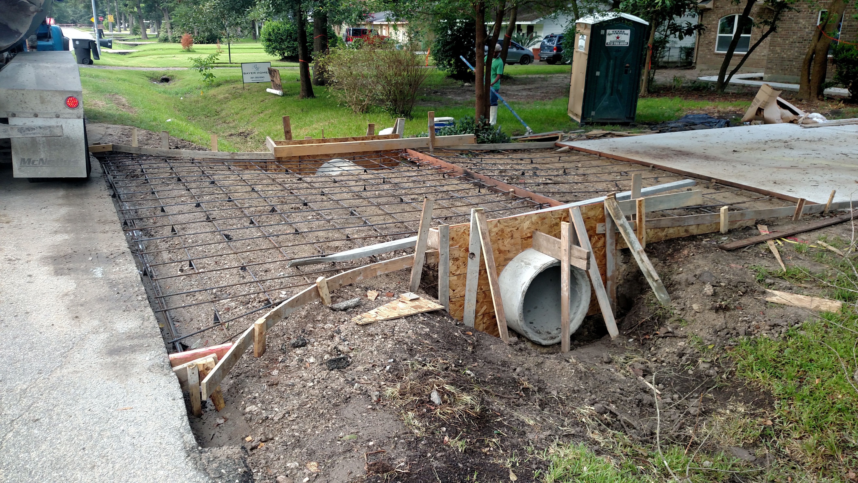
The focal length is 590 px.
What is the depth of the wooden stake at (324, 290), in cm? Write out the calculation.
Edge pixels: (319, 276), (327, 305)
Real span ≈ 21.9 cm
Apparent span = √((327 − 319)² + (305 − 276)²) = 30 px
Distance from the camera = focal length × real span / apparent span = 590 × 21.9 / 30 = 430.7 cm
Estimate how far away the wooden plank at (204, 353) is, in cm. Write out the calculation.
Edge pixels: (169, 358), (232, 346)
Real span ≈ 38.0 cm
Apparent span = √((232 − 169)² + (358 − 346)²) = 64 px
Distance from the camera = focal length × real span / apparent span = 590 × 38.0 / 64 = 350.3 cm
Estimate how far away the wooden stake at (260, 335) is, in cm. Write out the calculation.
Edge pixels: (260, 318), (259, 357)
Real span ≈ 24.0 cm
Apparent span = √((260 − 259)² + (357 − 318)²) = 39 px
Distance from the camera = focal length × real span / apparent span = 590 × 24.0 / 39 = 363.1 cm
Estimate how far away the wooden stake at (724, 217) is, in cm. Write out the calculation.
Edge pixels: (724, 205), (724, 233)
Real span ≈ 28.1 cm
Apparent span = 233 − 205 = 28 px
Distance from the camera = focal length × real span / apparent span = 590 × 28.1 / 28 = 592.1 cm
